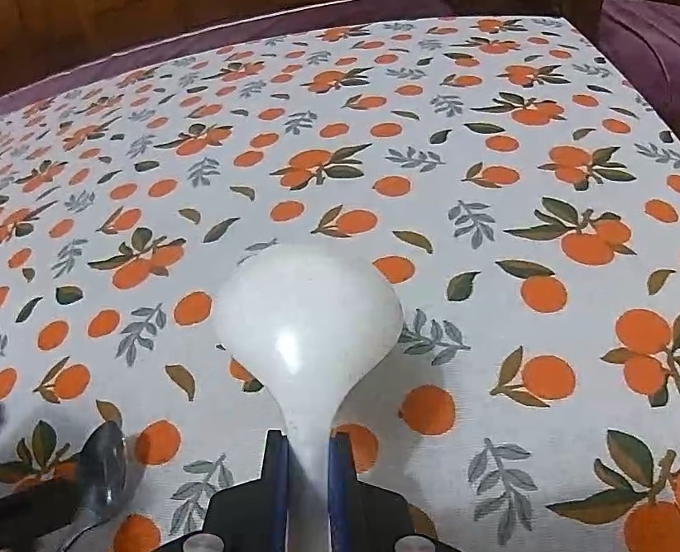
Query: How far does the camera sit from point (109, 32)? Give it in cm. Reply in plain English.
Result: Seen from the camera, point (109, 32) lies at a depth of 112.9 centimetres.
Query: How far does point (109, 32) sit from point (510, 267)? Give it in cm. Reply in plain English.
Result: Measured in 3D, the distance from point (510, 267) to point (109, 32) is 129.3 centimetres.
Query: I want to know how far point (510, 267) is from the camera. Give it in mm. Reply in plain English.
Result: From the lens, point (510, 267) is about 229 millimetres away.
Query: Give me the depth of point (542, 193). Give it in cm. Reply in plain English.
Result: The camera is separated from point (542, 193) by 26.6 centimetres.
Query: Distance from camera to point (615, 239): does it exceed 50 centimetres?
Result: No
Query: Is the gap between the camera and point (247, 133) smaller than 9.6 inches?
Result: No
